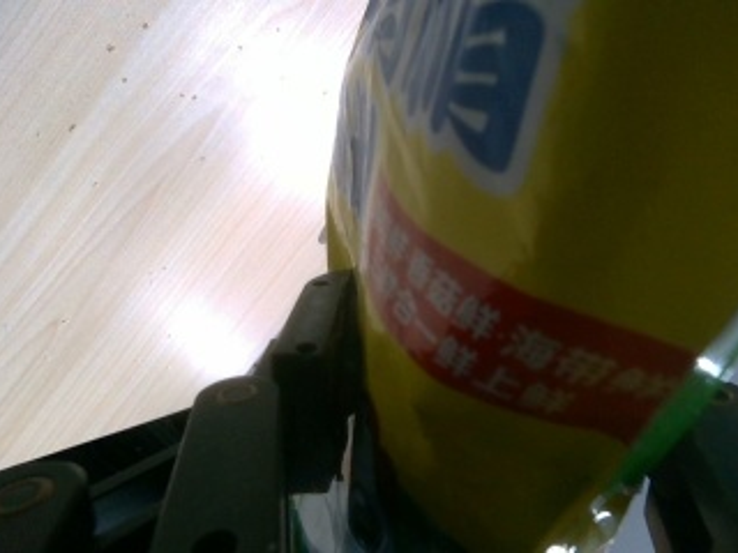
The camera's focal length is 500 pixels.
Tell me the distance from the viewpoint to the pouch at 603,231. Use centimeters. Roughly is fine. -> ~4 cm
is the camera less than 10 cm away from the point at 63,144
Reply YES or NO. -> NO
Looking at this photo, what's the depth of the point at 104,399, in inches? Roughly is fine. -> ~14 in
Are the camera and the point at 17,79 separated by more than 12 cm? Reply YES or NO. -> YES
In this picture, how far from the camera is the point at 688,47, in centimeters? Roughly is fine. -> ~4 cm
